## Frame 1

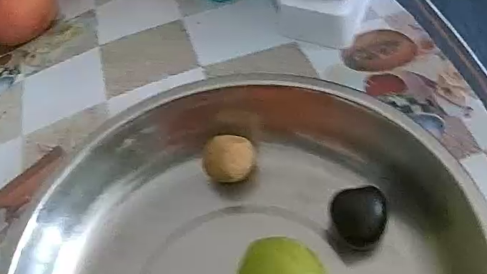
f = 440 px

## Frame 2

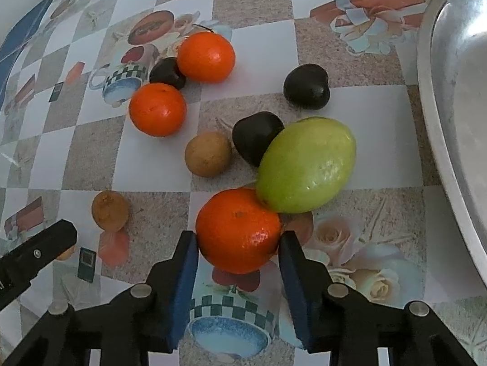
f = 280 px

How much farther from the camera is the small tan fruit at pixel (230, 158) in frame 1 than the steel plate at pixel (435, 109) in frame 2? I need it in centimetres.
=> 11.9 centimetres.
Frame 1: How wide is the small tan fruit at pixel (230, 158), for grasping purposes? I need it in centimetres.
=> About 2.8 centimetres.
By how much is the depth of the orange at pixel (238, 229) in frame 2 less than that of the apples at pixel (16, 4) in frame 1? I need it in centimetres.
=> 19.7 centimetres.
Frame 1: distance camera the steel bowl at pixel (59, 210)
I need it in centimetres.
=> About 22.0 centimetres.
